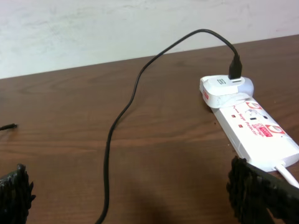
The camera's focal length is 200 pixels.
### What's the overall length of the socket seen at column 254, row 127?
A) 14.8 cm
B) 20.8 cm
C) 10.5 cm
C

